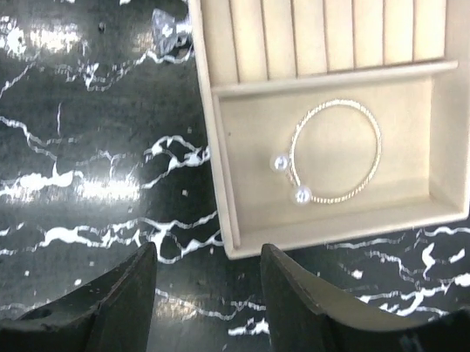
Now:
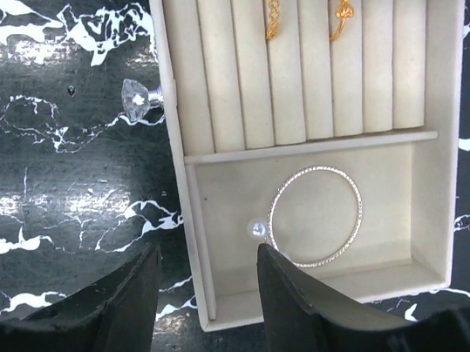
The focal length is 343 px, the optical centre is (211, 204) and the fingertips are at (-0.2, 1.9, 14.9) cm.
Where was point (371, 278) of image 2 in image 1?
[390, 212]
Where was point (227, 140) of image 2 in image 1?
[250, 71]
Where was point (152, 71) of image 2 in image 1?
[178, 6]
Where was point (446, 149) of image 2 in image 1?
[465, 83]
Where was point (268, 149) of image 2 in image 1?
[289, 80]
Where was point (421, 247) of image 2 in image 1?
[440, 182]
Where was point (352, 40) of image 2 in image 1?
out of view
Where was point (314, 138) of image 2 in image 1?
[334, 68]
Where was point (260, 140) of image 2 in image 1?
[282, 70]
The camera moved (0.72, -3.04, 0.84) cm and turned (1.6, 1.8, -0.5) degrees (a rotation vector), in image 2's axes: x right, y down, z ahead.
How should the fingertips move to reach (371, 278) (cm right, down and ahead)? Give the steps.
In image 1: (390, 212)
Lens distortion: small
Corrected for the turn = (390, 212) rotated by (-1.6, -1.8, 0.5) degrees = (377, 223)
Parallax in y = 223 − 278 = -55 px
Pixels from centre = 223 − 204 = 19 px
Depth = (focal length × move down − pixels from centre × move ahead) / parallax = (343 × (-3.04) − 19 × 0.84) / (-55) = (-1042.72 − 15.96) / (-55) = -1058.68 / (-55) = 19.2 cm
Right of the camera = (x − centre x) × depth / focal length = (371 − 211) × 19.2 / 343 = 9.0 cm
Down from the camera = (y − centre y) × depth / focal length = (278 − 204) × 19.2 / 343 = 4.1 cm
From the fingertips = (right, down, depth) − fingertips = (9.0, 4.1, 19.2) − (-0.2, 1.9, 14.9) = (9.2, 2.2, 4.3) cm
Would closing now pinch that exact spot? no
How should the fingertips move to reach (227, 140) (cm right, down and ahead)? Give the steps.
In image 1: (250, 71)
Lens distortion: small
Corrected for the turn = (250, 71) rotated by (-1.6, -1.8, 0.5) degrees = (240, 83)
Parallax in y = 83 − 140 = -57 px
Pixels from centre = 83 − 204 = -121 px
Depth = (focal length × move down − pixels from centre × move ahead) / parallax = (343 × (-3.04) − (-121) × 0.84) / (-57) = (-1042.72 − (-101.64)) / (-57) = -941.08 / (-57) = 16.5 cm
Right of the camera = (x − centre x) × depth / focal length = (227 − 211) × 16.5 / 343 = 0.8 cm
Down from the camera = (y − centre y) × depth / focal length = (140 − 204) × 16.5 / 343 = -3.1 cm
From the fingertips = (right, down, depth) − fingertips = (0.8, -3.1, 16.5) − (-0.2, 1.9, 14.9) = (1.0, -5.0, 1.6) cm
Would closing now pinch that exact spot? no
